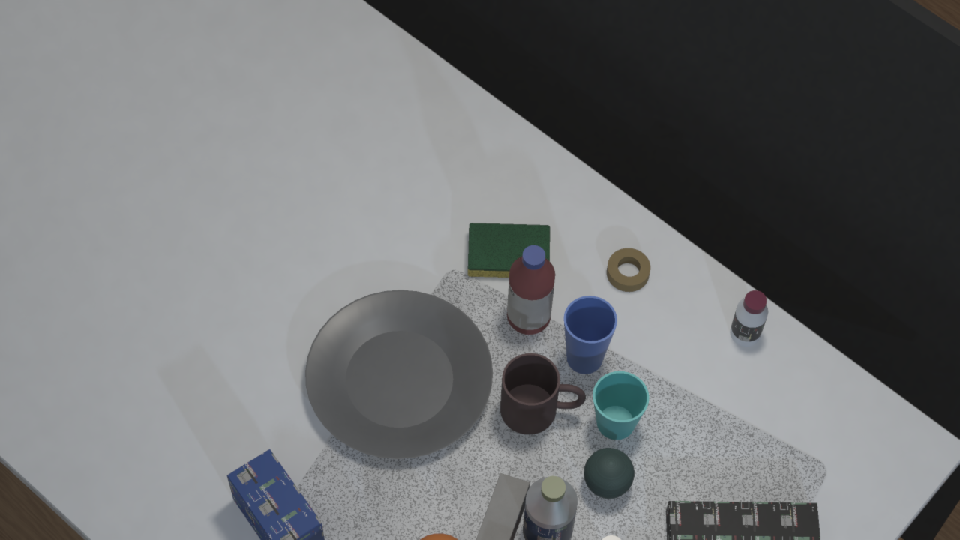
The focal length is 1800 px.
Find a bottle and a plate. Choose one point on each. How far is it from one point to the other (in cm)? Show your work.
Bottle: at (530, 292), depth ≈ 239.7 cm
Plate: at (399, 374), depth ≈ 246.4 cm
Gap in the image plane ≈ 21.1 cm
Depth gap = 246.4 − 239.7 = 6.7 cm
Distance = √(gap in the image plane² + depth gap²) = √(21.1² + 6.7²) = 22.1 cm
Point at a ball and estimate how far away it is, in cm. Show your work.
Position in the image: (609, 473)
Opposite edges: (583, 473), (634, 473)
Apparent size = 634 − 583 = 51 px
Actual size ≈ 6.5 cm
Distance = focal length × actual size ÷ apparent size = 1800 × 6.5 ÷ 51 = 229.4 cm
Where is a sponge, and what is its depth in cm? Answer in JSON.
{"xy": [502, 246], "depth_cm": 254.0}
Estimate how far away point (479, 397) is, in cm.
243.1
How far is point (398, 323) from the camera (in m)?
2.498
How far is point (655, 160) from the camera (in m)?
2.829
